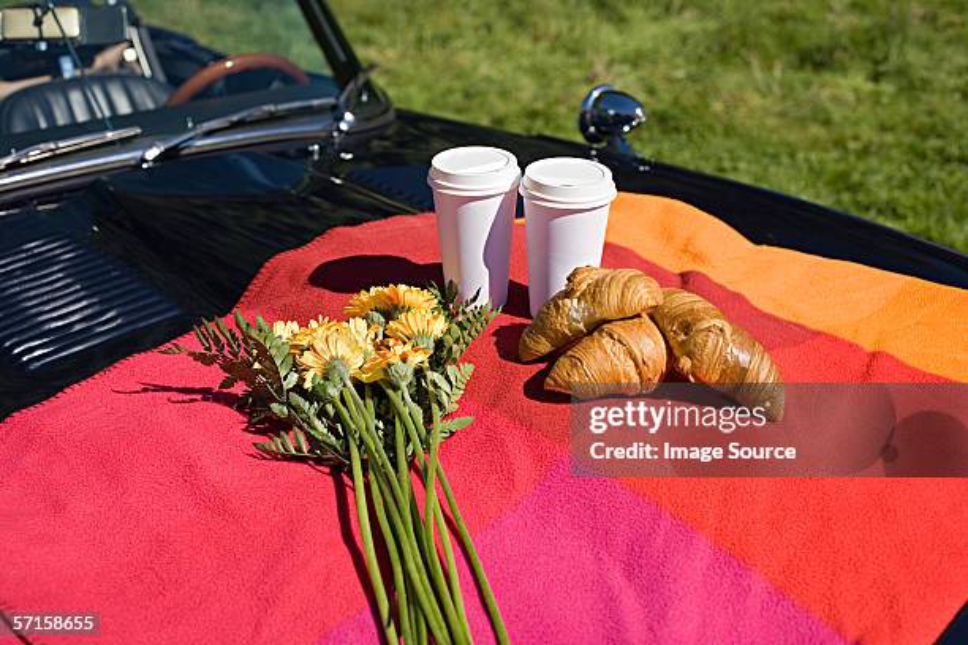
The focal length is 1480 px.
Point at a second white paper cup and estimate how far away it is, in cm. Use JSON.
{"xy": [563, 220], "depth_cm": 136.4}
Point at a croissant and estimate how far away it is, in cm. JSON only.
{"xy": [587, 307], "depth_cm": 131.2}
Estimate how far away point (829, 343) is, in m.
1.428
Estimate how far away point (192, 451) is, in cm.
126.3
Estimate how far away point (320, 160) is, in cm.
186.3
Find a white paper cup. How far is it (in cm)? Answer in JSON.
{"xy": [475, 218], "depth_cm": 139.0}
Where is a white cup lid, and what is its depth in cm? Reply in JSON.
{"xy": [568, 182], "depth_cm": 134.6}
